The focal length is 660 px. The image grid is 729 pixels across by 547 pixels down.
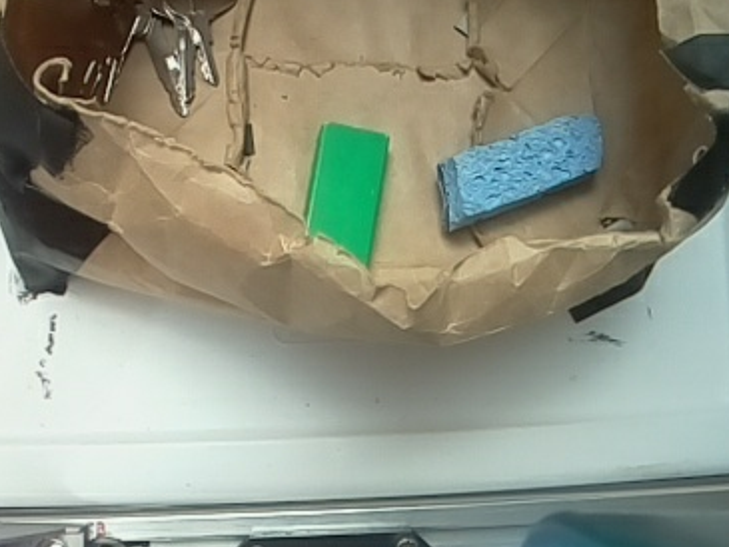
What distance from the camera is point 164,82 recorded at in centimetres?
28.1

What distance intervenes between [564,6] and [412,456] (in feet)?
0.677

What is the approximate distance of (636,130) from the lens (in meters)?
0.299

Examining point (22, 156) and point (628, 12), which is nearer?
point (22, 156)

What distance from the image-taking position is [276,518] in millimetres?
259

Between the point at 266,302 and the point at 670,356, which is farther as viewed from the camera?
the point at 670,356

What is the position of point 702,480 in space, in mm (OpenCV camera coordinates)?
(143, 86, 288)

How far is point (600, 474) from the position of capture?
28.0 centimetres

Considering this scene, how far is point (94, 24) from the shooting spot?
11.04 inches

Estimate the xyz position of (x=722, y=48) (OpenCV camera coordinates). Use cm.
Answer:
(10.0, -6.3, 20.1)

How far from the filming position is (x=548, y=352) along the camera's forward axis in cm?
28.6

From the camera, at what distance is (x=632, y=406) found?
0.287 metres

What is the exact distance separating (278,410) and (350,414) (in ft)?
0.097

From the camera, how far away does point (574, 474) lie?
0.915ft

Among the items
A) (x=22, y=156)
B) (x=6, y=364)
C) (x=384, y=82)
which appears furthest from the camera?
(x=384, y=82)

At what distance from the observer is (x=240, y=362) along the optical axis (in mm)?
268

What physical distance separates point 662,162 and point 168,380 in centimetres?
21.4

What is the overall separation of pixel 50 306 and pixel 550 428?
0.704ft

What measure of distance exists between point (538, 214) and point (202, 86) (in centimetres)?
15.2

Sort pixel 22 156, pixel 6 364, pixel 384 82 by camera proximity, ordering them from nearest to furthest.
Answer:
pixel 22 156 < pixel 6 364 < pixel 384 82

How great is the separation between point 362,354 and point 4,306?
0.501ft

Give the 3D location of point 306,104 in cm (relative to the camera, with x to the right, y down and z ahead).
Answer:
(-2.5, -7.3, 29.3)

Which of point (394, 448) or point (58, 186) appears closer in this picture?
point (58, 186)
